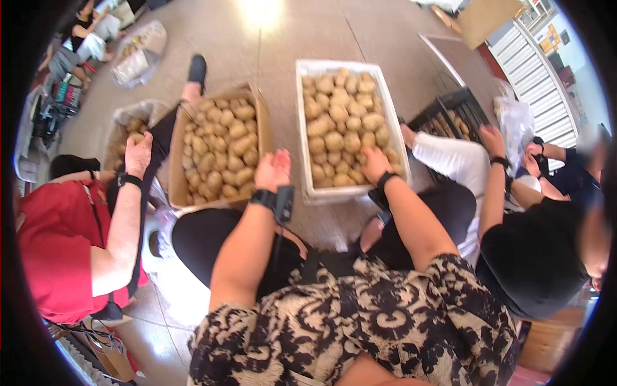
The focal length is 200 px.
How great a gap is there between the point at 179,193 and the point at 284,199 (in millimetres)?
477

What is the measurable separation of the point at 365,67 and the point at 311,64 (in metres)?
0.203

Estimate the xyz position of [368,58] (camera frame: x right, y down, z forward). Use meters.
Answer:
(0.321, -0.780, 0.983)

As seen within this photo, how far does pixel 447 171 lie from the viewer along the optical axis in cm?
57.4

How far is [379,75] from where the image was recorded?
619mm

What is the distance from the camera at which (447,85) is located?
3.310 feet

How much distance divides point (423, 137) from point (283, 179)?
0.560 m

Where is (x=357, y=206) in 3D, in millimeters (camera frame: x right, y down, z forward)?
(167, 73, 782)

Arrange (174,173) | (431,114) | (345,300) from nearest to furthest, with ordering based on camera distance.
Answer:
(345,300) → (174,173) → (431,114)

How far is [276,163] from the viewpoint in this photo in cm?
51.7

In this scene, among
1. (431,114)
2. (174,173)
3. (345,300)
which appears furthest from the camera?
(431,114)

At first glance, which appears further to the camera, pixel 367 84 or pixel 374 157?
pixel 367 84

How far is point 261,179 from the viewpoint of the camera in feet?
1.402

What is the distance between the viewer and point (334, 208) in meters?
0.788

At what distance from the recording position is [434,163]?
24.77 inches

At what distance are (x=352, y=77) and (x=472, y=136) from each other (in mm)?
734

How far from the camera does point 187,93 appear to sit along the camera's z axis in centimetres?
66.5

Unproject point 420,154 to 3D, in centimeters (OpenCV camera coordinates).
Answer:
(41.2, -12.9, 69.1)

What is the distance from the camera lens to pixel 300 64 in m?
0.590

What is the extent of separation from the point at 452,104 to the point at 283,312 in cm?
118.7

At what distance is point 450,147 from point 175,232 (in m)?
0.801

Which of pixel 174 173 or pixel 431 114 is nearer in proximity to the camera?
pixel 174 173

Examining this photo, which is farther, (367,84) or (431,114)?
(431,114)
